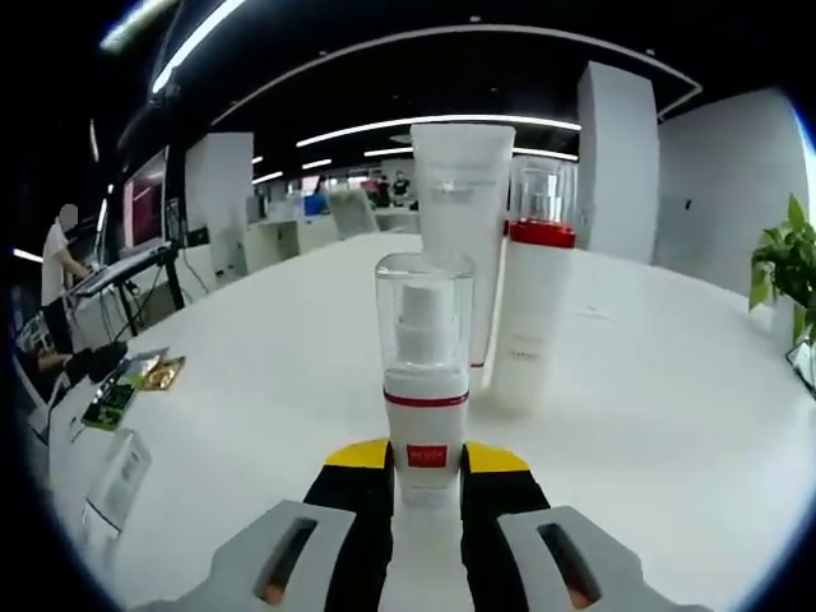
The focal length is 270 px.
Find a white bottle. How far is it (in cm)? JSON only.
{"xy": [423, 290], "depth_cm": 7.4}
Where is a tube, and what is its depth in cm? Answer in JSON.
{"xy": [463, 158], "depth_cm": 12.8}
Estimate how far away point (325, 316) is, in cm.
33.0
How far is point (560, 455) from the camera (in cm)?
14.2
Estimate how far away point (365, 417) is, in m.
0.18
